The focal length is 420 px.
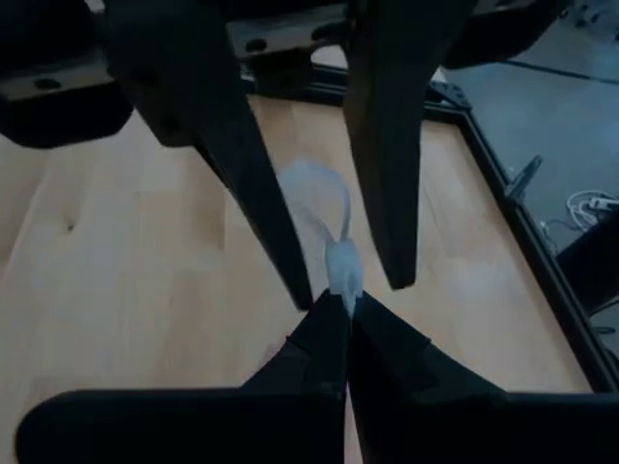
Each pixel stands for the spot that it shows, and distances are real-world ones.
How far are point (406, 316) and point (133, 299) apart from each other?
9.61 inches

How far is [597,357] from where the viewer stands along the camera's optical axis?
402mm

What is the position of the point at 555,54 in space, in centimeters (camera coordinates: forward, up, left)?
(327.4, 138.6, -191.8)

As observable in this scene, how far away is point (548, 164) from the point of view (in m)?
2.23

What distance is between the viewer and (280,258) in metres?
0.11

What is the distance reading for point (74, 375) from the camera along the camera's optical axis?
0.29m

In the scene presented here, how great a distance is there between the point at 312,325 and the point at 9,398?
0.29 meters

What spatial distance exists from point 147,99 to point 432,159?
507 millimetres

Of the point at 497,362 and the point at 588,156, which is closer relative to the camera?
the point at 497,362

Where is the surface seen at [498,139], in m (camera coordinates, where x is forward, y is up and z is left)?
(2.263, 0.496, -1.016)

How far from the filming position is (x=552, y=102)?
273.0 cm

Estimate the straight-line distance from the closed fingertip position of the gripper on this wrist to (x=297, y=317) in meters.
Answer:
0.26

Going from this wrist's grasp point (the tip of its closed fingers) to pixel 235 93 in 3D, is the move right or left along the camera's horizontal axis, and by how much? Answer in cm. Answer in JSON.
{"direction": "left", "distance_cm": 2.8}

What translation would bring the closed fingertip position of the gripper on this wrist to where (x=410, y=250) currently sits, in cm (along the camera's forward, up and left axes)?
(0.6, 1.4, -1.9)

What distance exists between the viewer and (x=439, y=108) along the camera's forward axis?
0.62 meters

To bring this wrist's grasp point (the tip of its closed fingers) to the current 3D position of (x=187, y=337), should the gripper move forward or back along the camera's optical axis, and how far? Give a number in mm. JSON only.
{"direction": "forward", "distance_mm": 221}

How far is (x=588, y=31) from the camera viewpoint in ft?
12.58

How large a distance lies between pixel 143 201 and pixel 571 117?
296.3 centimetres

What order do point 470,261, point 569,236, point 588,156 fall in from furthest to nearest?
point 588,156 > point 569,236 > point 470,261

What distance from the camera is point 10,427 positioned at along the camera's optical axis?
0.865ft

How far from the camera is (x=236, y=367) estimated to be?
325mm

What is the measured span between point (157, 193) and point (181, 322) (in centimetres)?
14.4

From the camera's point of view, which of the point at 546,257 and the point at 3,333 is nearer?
the point at 3,333

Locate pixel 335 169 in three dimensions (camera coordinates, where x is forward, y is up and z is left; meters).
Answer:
(0.506, 0.075, -0.031)

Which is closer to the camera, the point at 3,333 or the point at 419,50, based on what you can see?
the point at 419,50

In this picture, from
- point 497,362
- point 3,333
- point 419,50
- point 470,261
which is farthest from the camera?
point 470,261

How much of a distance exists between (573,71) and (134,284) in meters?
3.73
